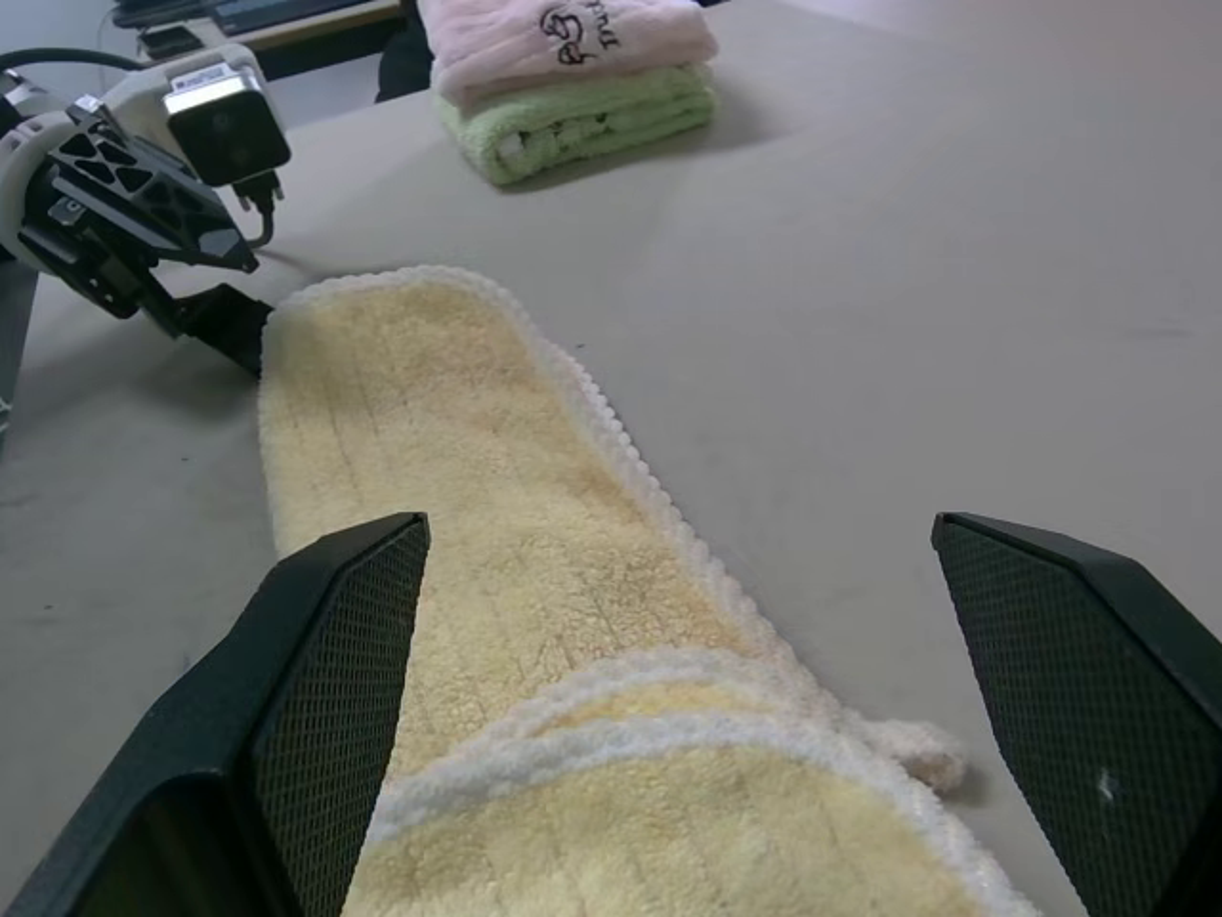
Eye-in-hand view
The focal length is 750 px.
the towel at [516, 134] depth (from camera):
43.4 cm
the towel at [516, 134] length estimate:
15.9 cm
